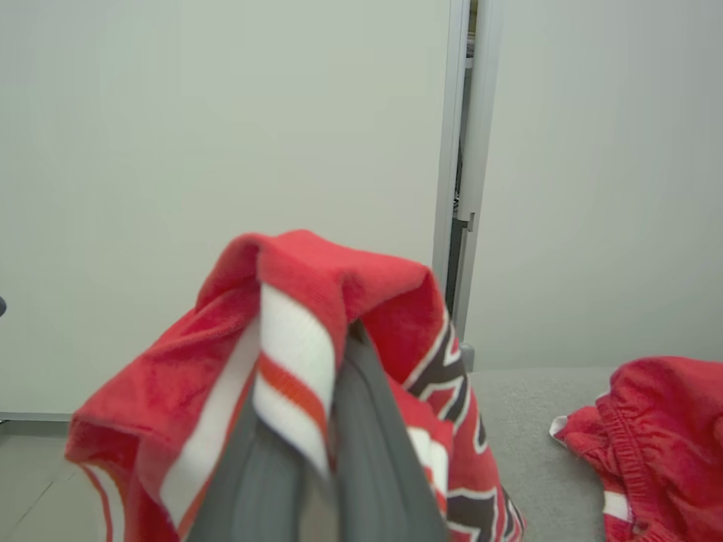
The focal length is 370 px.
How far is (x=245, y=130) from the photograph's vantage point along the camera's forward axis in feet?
1.929

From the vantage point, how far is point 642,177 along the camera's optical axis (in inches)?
26.44

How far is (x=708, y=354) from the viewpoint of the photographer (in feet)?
2.626

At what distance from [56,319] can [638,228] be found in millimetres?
1113

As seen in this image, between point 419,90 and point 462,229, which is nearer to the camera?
point 419,90

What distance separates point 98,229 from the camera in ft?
2.011

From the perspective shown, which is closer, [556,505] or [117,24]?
[556,505]

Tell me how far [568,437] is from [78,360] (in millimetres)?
838

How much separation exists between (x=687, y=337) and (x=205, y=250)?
3.187 feet

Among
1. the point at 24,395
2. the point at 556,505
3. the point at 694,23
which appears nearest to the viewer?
the point at 556,505

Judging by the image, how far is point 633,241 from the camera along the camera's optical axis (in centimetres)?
71.0

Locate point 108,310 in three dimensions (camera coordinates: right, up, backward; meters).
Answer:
(-0.489, -0.077, -0.663)

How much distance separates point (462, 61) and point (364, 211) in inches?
11.06

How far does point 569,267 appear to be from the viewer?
2.359 feet

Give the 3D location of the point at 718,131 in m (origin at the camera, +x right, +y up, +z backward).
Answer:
(0.607, 0.238, -0.654)

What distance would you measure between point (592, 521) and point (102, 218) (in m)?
0.761

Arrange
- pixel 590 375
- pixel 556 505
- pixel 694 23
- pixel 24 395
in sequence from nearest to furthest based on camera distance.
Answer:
pixel 556 505 < pixel 590 375 < pixel 694 23 < pixel 24 395

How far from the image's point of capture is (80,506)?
61.3 centimetres

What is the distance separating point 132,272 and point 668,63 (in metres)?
0.979

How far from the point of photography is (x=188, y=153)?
590mm

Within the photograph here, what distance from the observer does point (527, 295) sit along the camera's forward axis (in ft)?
2.403

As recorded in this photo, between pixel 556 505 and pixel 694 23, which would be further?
pixel 694 23

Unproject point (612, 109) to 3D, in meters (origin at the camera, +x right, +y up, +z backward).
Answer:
(0.410, 0.265, -0.629)
